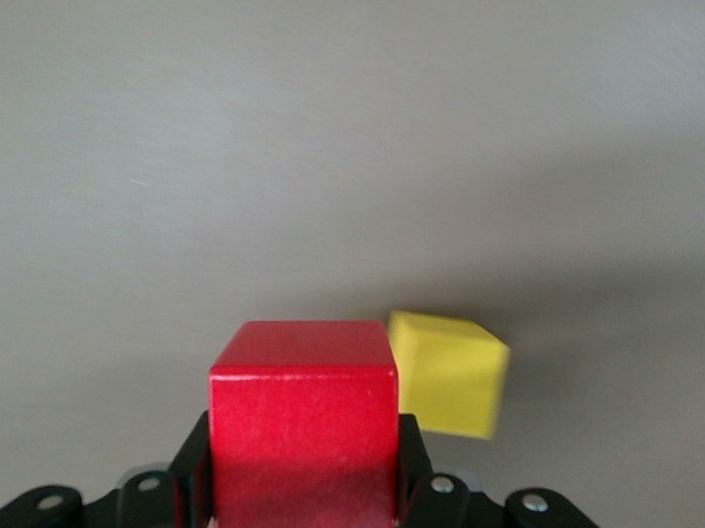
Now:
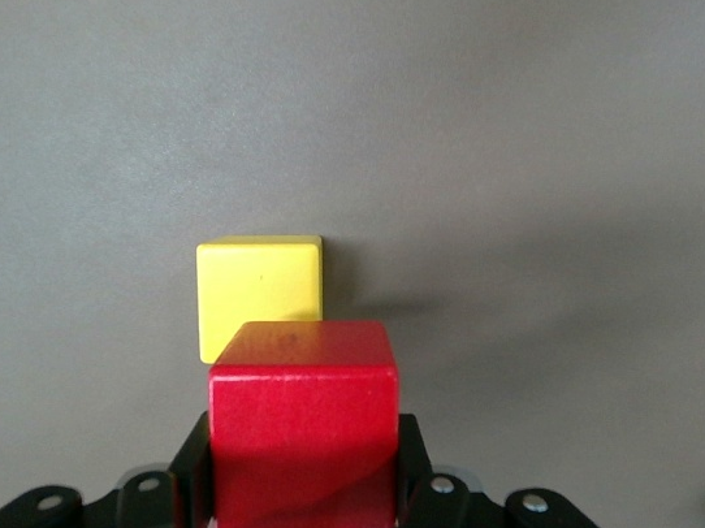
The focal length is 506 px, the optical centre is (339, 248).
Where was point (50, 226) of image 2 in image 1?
[249, 276]
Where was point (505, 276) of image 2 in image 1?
[619, 377]
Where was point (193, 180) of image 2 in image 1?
[379, 258]
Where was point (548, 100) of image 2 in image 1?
[677, 240]
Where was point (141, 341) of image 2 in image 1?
hidden
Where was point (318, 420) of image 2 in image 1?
moved
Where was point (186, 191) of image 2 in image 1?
[372, 266]
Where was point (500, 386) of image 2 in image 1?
[599, 468]
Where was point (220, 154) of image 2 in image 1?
[406, 240]
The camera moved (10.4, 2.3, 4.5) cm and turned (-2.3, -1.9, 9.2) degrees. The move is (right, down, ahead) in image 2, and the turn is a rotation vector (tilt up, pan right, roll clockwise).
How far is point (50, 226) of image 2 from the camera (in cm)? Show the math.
Match in image 1: (249, 276)
Lens distortion: small
With the camera's turn undone = (249, 276) rotated by (2.3, 1.9, -9.2) degrees = (270, 268)
Parallax in x = 270 - 50 = 220 px
Pixels from centre = 270 - 339 = -69 px
Depth = (focal length * move right - pixels from centre * move ahead) / parallax = (506 * 10.4 - (-69) * 4.5) / 220 = (5262.4 - (-310.5)) / 220 = 5572.9 / 220 = 25.3 cm
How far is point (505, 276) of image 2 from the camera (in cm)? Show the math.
Match in image 1: (619, 377)
Lens distortion: small
With the camera's turn undone = (619, 377) rotated by (2.3, 1.9, -9.2) degrees = (655, 310)
Parallax in x = 655 - 505 = 150 px
Pixels from centre = 655 - 339 = 316 px
Depth = (focal length * move right - pixels from centre * move ahead) / parallax = (506 * 10.4 - 316 * 4.5) / 150 = (5262.4 - 1422) / 150 = 3840.4 / 150 = 25.6 cm
